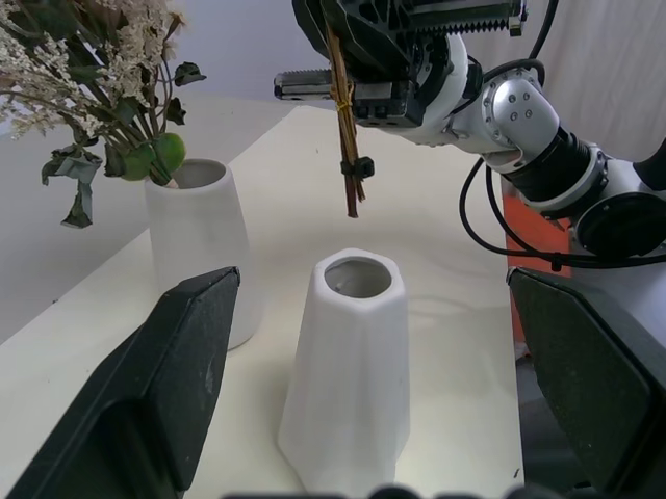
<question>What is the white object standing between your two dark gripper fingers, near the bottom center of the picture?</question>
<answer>It is a white vase with angular, faceted sides.</answer>
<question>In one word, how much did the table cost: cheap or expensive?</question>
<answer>Unknown</answer>
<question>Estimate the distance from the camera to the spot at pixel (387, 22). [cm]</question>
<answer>16.2</answer>
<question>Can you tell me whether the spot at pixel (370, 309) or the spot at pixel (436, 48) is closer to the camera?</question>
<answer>spot at pixel (370, 309)</answer>
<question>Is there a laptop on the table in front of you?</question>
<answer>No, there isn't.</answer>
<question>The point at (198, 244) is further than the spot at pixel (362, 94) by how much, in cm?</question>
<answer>6.6</answer>
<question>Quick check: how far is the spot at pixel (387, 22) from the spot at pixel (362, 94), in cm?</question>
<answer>4.1</answer>
